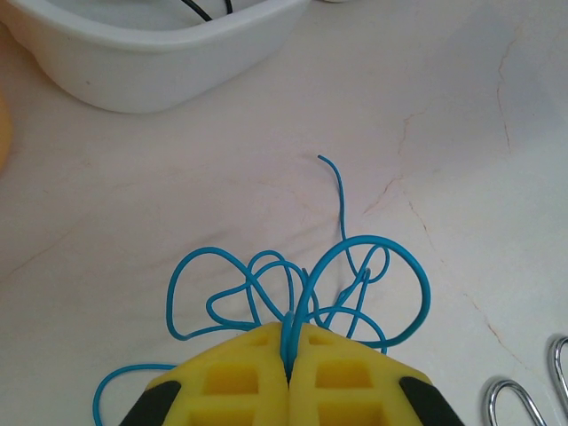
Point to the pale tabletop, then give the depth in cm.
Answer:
(462, 106), 27.0 cm

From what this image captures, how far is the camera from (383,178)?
0.22 metres

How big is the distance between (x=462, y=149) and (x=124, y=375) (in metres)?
0.25

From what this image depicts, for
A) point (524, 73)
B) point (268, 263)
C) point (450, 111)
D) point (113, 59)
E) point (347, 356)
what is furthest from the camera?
point (524, 73)

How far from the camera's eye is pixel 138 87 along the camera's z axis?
0.457 feet

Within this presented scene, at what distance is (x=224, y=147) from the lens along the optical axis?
0.18 meters

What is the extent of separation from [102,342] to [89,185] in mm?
66

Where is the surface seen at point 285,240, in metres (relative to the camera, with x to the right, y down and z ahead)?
(0.000, 0.015, 0.179)

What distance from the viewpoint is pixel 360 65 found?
0.790ft

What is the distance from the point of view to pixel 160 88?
0.14 meters

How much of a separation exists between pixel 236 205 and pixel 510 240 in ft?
0.64

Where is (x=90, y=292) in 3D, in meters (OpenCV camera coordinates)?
(-0.078, 0.032, 0.140)

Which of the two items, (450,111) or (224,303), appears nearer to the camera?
(224,303)

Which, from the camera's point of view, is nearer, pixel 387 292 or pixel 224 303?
pixel 224 303

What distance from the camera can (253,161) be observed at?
186mm

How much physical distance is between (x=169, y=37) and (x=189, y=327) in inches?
4.43

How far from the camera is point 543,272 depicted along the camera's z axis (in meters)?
0.24

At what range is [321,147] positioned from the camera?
20.6cm

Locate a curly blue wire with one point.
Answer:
[390, 241]
